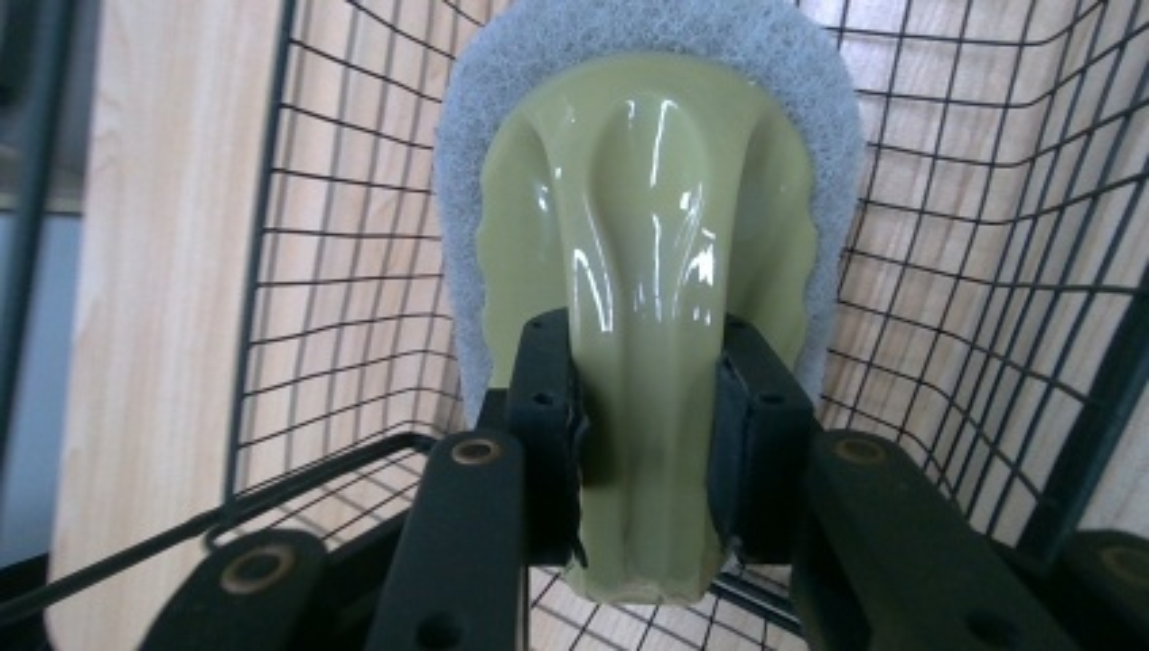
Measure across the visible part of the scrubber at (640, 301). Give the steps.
Physical span ≈ 7.2 cm
Opposite edges: (453, 301), (833, 301)
Span in the image = 833 - 453 = 380 px
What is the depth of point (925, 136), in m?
0.140
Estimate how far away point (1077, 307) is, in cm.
13.6
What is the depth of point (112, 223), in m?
0.280
